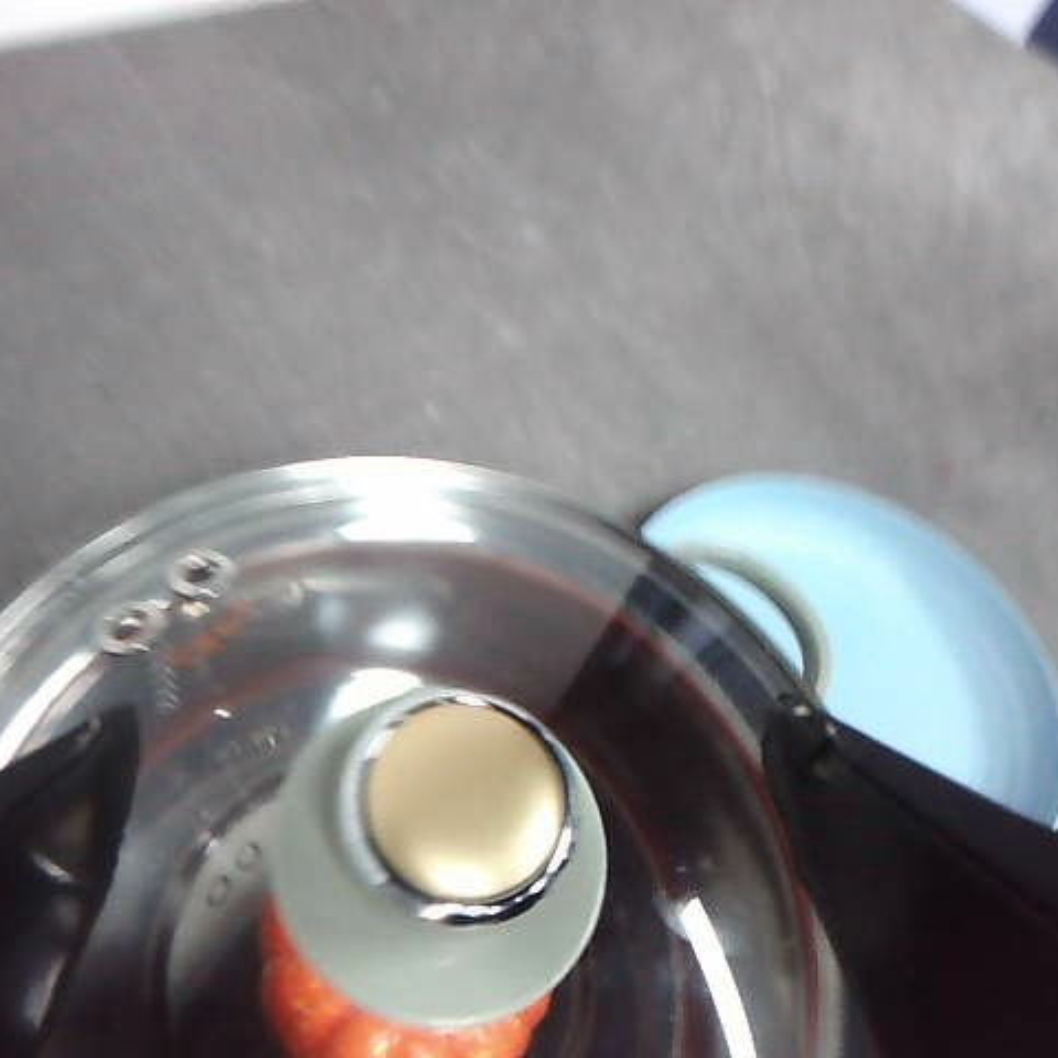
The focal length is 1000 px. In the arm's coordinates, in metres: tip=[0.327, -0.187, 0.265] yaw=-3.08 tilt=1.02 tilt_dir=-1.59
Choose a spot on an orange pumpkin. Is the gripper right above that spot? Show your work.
Orange pumpkin: pixel (314, 1019)
Where the gripper would land: (411, 880)
Offset right in the image ≈ -0.015 m
Offset up in the image ≈ -0.012 m
Image right, in the arm's axes = (cos(yaw), sin(yaw)) = (cos(-3.08), sin(-3.08)) = (-0.998, -0.062)
Image up, in the arm's axes = (-sin(yaw), cos(yaw)) = (0.062, -0.998)
Move = offset right × image right + offset up × image up = -0.015 × (-0.998, -0.062) + (-0.012) × (0.062, -0.998) = (0.014, 0.013) m
Target = tip + move = (0.327, -0.187) + (0.014, 0.013) = (0.341, -0.174) m
Length of the move = √(0.014² + 0.013²) = 0.019 m
Lined up (within 0.02 m)? 0.019 < 0.02, so yes
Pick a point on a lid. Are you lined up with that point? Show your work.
Lid: pixel (450, 726)
Where the gripper would land: (411, 880)
Offset right in the image ≈ 0.007 m
Offset up in the image ≈ 0.030 m
Image right, in the arm's axes = (cos(yaw), sin(yaw)) = (cos(-3.08), sin(-3.08)) = (-0.998, -0.062)
Image up, in the arm's axes = (-sin(yaw), cos(yaw)) = (0.062, -0.998)
Move = offset right × image right + offset up × image up = 0.007 × (-0.998, -0.062) + 0.030 × (0.062, -0.998) = (-0.005, -0.030) m
Target = tip + move = (0.327, -0.187) + (-0.005, -0.030) = (0.322, -0.217) m
Length of the move = √((-0.005)² + (-0.030)²) = 0.030 m
Lined up (within 0.02 m)? 0.030 ≥ 0.02, so no
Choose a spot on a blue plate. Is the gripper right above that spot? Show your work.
Blue plate: pixel (935, 666)
Where the gripper would land: (411, 880)
Offset right in the image ≈ 0.251 m
Offset up in the image ≈ 0.168 m
Image right, in the arm's axes = (cos(yaw), sin(yaw)) = (cos(-3.08), sin(-3.08)) = (-0.998, -0.062)
Image up, in the arm's axes = (-sin(yaw), cos(yaw)) = (0.062, -0.998)
Move = offset right × image right + offset up × image up = 0.251 × (-0.998, -0.062) + 0.168 × (0.062, -0.998) = (-0.240, -0.183) m
Target = tip + move = (0.327, -0.187) + (-0.240, -0.183) = (0.087, -0.370) m
Length of the move = √((-0.240)² + (-0.183)²) = 0.302 m
Lined up (within 0.02 m)? 0.302 ≥ 0.02, so no
